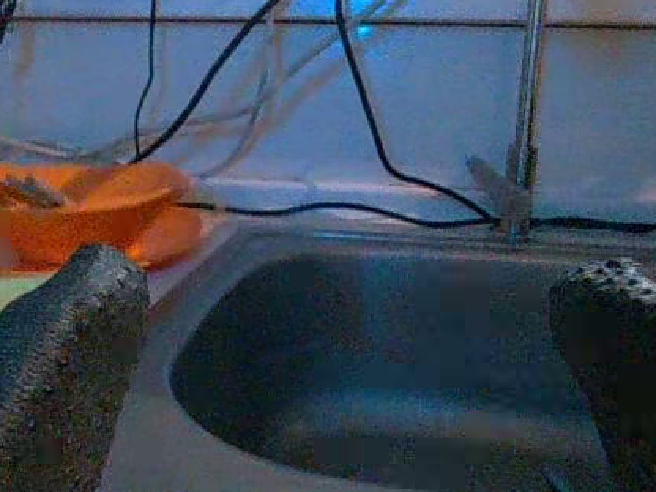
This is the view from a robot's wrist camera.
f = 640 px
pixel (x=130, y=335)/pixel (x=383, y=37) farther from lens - Pixel (x=383, y=37).
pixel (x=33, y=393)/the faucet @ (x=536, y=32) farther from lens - The faucet @ (x=536, y=32).
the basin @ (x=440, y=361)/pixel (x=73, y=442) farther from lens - The basin @ (x=440, y=361).
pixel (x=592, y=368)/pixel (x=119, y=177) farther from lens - Pixel (x=119, y=177).
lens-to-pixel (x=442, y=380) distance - 61 cm.
